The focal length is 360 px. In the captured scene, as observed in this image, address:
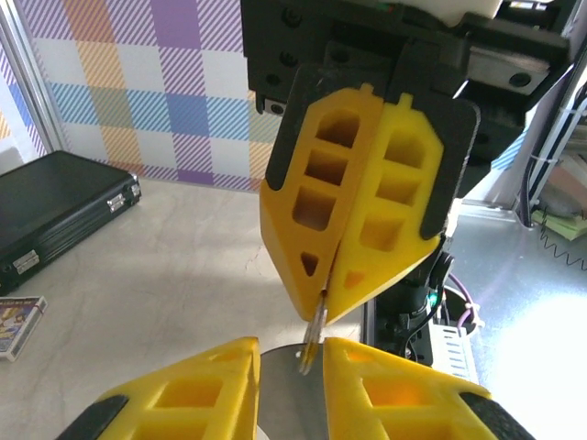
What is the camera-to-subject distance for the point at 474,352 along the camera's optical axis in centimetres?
46.0

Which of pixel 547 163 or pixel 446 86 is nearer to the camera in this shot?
pixel 446 86

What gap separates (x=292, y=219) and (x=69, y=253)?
597mm

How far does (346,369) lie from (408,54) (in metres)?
0.085

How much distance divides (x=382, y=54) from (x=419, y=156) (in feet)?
0.117

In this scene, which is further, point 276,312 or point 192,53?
point 192,53

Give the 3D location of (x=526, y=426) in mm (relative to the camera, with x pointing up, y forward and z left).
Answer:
(-224, 388, -260)

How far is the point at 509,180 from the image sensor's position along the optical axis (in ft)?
2.303

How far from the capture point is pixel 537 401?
0.411 meters

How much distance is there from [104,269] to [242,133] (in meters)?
0.382

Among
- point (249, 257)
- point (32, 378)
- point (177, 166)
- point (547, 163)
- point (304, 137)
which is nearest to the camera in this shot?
point (304, 137)

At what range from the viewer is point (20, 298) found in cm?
47.7

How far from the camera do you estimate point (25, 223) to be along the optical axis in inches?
20.91

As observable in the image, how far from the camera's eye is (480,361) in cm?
44.9

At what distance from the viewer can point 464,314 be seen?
0.504 meters

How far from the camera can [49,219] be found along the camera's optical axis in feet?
1.774

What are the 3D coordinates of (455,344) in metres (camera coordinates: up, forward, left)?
(-0.161, 0.468, -0.219)

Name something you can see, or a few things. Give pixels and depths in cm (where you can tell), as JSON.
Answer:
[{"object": "black case", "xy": [46, 215], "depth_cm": 54.9}, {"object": "small printed card", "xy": [16, 321], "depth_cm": 44.9}, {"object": "silver keyring", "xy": [316, 323]}]
